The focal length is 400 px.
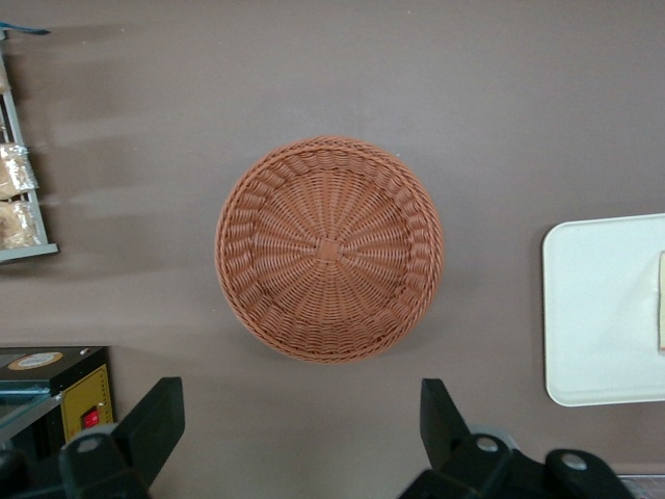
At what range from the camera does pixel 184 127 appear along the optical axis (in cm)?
55.5

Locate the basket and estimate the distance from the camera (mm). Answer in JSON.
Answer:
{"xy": [329, 251], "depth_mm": 556}

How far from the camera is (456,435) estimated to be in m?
0.112

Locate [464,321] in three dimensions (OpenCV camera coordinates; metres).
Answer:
(0.185, 0.095, 0.573)

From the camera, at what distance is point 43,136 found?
1.862 ft

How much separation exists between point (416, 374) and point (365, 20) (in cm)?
49.2

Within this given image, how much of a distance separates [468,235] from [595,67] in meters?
0.267

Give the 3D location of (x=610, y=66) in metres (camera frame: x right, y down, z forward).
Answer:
(0.354, -0.243, 0.516)

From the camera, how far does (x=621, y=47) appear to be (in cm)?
51.2

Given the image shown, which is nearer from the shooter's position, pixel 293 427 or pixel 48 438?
pixel 48 438

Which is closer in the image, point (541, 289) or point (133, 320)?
point (541, 289)

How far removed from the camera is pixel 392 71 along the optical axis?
53.1 cm

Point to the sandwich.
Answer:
[662, 301]

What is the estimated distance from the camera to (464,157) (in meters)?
0.541

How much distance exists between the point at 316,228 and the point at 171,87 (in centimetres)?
27.6

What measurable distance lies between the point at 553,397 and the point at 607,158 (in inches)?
13.42

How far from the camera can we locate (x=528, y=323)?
0.568 meters

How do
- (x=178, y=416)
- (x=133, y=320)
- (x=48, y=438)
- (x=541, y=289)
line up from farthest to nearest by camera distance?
(x=133, y=320), (x=541, y=289), (x=48, y=438), (x=178, y=416)

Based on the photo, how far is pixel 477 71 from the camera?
1.723ft
